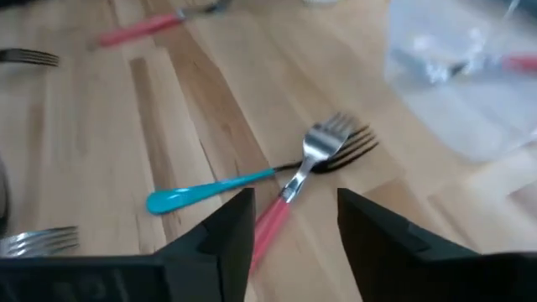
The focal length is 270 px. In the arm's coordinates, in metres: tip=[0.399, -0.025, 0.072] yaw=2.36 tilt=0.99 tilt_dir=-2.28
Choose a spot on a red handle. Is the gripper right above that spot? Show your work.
Red handle: pixel (163, 21)
Going straight down, the gripper lands at: (303, 255)
Error right in the picture ≈ -0.156 m
Error up in the picture ≈ 0.278 m
Picture right, in the arm's axes = (cos(yaw), sin(yaw)) = (cos(2.36), sin(2.36)) = (-0.710, 0.704)
Picture up, in the arm's axes = (-sin(yaw), cos(yaw)) = (-0.704, -0.710)
Move = error right × picture right + error up × picture up = -0.156 × (-0.710, 0.704) + 0.278 × (-0.704, -0.710) = (-0.085, -0.307) m
Goal = tip + move = (0.399, -0.025) + (-0.085, -0.307) = (0.314, -0.332) m
Distance to move = √((-0.085)² + (-0.307)²) = 0.319 m
Lined up (within 0.02 m)? 0.319 ≥ 0.02, so no
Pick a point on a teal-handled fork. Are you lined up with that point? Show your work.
Teal-handled fork: pixel (166, 200)
Going straight down, the gripper lands at: (303, 255)
Error right in the picture ≈ -0.099 m
Error up in the picture ≈ 0.039 m
Picture right, in the arm's axes = (cos(yaw), sin(yaw)) = (cos(2.36), sin(2.36)) = (-0.710, 0.704)
Picture up, in the arm's axes = (-sin(yaw), cos(yaw)) = (-0.704, -0.710)
Move = error right × picture right + error up × picture up = -0.099 × (-0.710, 0.704) + 0.039 × (-0.704, -0.710) = (0.043, -0.097) m
Goal = tip + move = (0.399, -0.025) + (0.043, -0.097) = (0.442, -0.122) m
Distance to move = √(0.043² + (-0.097)²) = 0.106 m
Lined up (within 0.02 m)? 0.106 ≥ 0.02, so no
